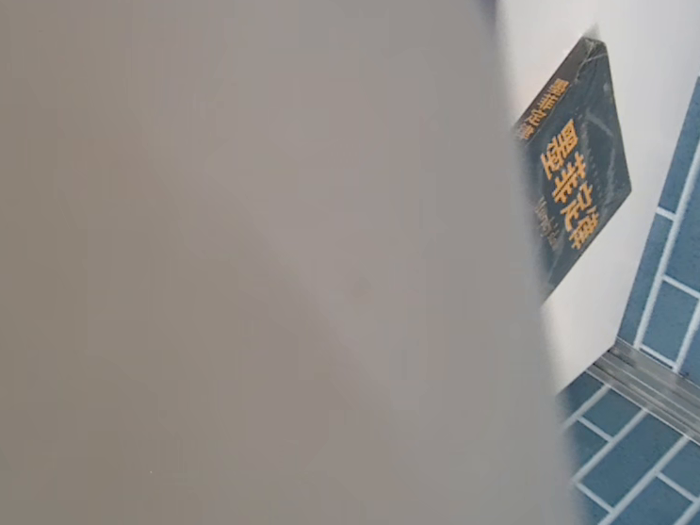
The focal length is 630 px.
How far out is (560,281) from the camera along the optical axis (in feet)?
1.689

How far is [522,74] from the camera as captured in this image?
355mm

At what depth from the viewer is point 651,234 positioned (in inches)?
23.88

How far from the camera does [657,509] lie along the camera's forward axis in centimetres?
64.3

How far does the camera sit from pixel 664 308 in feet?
2.060

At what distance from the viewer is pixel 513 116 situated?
1.155 feet

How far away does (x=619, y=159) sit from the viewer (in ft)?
1.593

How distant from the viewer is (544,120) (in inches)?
15.20
